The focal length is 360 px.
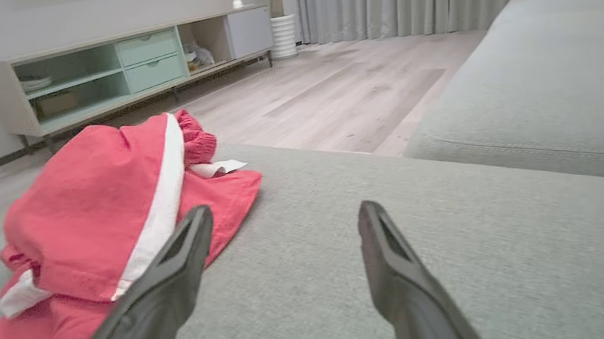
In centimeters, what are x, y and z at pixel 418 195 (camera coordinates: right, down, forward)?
(9.7, 2.3, 30.9)

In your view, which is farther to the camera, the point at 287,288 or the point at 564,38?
the point at 564,38

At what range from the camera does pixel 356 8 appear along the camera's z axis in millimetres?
3604

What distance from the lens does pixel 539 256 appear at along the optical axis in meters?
0.221

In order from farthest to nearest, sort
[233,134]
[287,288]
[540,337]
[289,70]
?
[289,70] → [233,134] → [287,288] → [540,337]

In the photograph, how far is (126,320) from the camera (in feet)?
0.217

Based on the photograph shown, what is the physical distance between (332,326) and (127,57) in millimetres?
2160

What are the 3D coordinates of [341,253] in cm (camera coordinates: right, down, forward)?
(2.7, 5.8, 24.9)

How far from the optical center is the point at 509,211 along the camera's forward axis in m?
0.269

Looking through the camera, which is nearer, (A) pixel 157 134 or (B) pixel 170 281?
(B) pixel 170 281

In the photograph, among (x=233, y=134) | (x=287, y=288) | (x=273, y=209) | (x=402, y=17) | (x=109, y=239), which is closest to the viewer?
(x=287, y=288)

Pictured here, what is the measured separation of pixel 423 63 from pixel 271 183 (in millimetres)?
2292

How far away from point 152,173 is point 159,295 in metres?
0.239

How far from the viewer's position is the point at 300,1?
3.819 m

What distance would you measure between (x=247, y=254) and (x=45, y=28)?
2.253 metres

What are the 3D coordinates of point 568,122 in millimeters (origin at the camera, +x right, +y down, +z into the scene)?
(333, -58, 469)

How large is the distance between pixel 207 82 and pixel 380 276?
121.27 inches

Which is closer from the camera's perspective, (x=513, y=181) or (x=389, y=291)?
(x=389, y=291)

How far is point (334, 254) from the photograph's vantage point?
0.250m

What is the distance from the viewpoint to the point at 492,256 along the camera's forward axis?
22.6cm

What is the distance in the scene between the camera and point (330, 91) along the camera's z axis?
2.117m

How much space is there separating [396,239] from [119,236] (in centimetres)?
22.7

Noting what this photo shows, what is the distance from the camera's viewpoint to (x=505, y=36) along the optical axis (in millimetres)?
977
